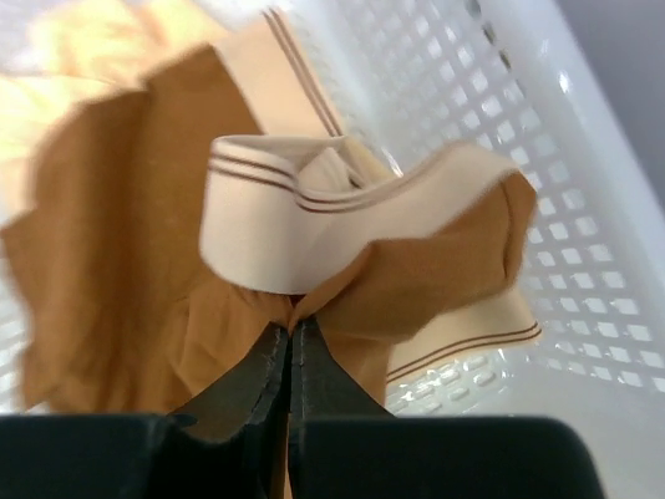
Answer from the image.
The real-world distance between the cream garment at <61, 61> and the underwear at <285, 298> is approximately 18 cm.
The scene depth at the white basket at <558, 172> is 18 cm.
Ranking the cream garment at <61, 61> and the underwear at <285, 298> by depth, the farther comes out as the cream garment.
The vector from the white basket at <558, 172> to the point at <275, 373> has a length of 13 cm.
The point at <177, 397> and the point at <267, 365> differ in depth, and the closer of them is the point at <267, 365>.
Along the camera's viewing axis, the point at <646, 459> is 18 cm out.
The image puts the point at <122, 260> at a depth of 21 cm.
